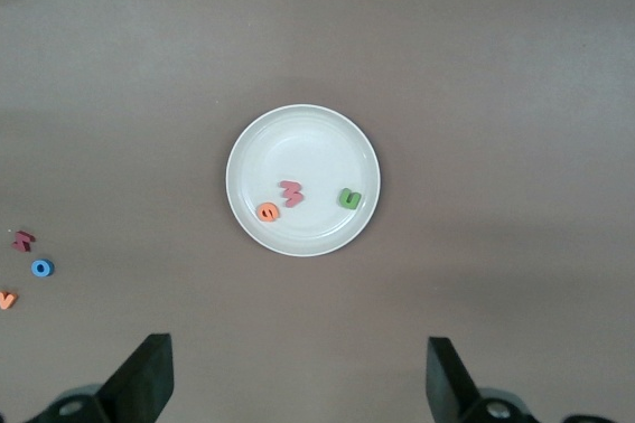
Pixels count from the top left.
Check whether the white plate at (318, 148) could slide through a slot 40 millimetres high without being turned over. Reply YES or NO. YES
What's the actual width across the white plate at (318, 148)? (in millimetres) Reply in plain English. About 199 millimetres.
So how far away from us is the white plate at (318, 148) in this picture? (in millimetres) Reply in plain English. Estimated at 570 millimetres.
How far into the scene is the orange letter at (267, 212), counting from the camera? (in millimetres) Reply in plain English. Maybe 581 millimetres.
